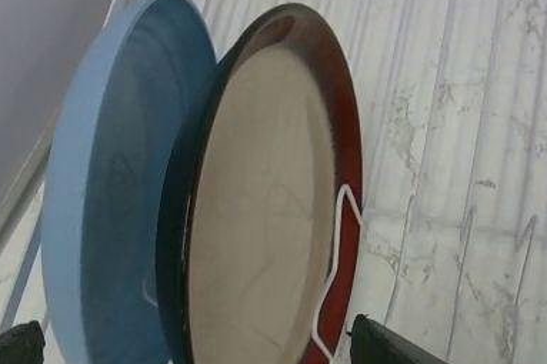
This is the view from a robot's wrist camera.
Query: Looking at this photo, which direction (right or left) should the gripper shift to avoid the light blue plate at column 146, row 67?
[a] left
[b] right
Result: b
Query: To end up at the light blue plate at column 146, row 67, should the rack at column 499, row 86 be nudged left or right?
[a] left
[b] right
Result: a
